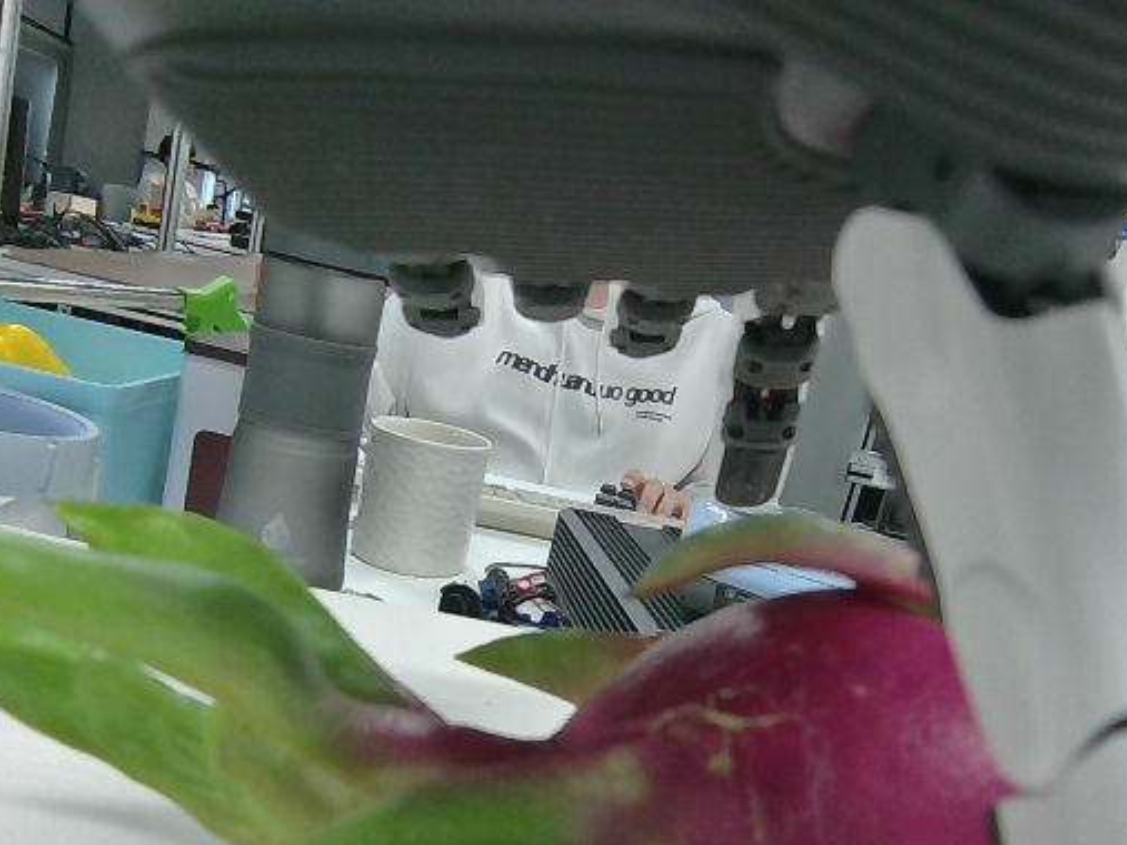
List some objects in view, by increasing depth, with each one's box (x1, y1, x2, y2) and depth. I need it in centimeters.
1. white textured mug: [351, 416, 491, 576]; 67.7 cm
2. white keyboard: [478, 480, 682, 540]; 86.1 cm

